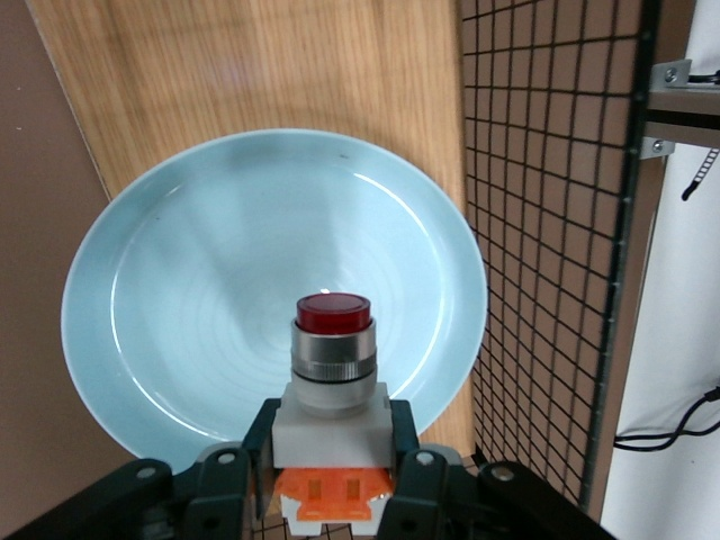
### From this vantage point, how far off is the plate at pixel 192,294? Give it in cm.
About 19.6 cm.

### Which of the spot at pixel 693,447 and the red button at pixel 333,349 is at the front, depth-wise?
The red button at pixel 333,349.

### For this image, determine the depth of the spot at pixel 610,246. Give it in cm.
About 13.0 cm.

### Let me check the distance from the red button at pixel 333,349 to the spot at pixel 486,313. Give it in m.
About 0.118 m.

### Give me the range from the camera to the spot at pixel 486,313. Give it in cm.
About 22.2 cm.

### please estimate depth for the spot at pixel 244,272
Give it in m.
About 0.198 m.

